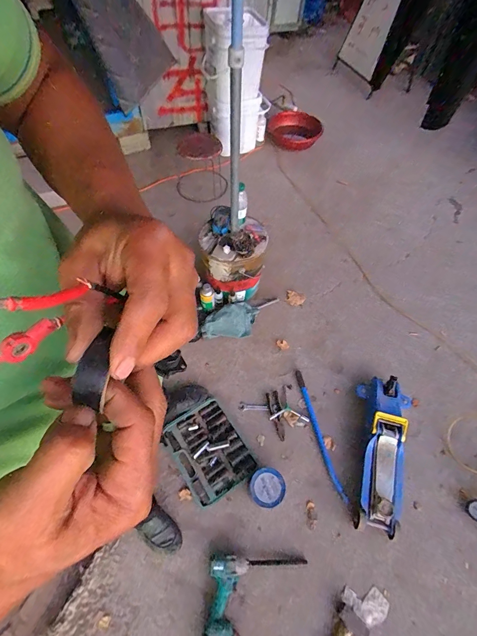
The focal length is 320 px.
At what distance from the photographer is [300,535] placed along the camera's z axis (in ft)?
3.521

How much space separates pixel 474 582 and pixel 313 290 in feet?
3.939

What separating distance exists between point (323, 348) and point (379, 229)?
0.862 metres

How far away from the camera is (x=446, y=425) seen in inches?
49.05

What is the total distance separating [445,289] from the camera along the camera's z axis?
162.3 centimetres

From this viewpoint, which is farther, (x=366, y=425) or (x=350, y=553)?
(x=366, y=425)

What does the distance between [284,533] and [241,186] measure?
1249 mm

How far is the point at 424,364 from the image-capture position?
1385mm

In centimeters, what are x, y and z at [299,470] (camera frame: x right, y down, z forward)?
(22.4, 56.3, 117.0)

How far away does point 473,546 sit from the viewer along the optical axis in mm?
1075

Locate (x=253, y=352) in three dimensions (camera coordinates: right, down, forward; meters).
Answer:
(0.065, 0.150, 1.393)

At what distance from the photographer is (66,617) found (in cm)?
93.6

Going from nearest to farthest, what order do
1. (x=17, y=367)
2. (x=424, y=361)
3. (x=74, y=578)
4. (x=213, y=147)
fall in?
(x=17, y=367) < (x=74, y=578) < (x=424, y=361) < (x=213, y=147)

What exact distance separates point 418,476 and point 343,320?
2.249 ft

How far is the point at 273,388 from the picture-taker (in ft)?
4.327

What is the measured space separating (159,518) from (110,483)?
102.4 cm

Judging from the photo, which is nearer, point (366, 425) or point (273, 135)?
point (366, 425)

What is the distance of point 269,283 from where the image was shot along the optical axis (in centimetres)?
162.1

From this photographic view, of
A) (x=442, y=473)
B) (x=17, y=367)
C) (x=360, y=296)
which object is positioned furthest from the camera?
(x=360, y=296)

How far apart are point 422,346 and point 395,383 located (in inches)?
13.88

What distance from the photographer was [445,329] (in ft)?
4.881

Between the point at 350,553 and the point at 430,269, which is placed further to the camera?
the point at 430,269

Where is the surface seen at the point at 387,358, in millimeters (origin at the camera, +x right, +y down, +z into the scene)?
(657, 178, 1403)
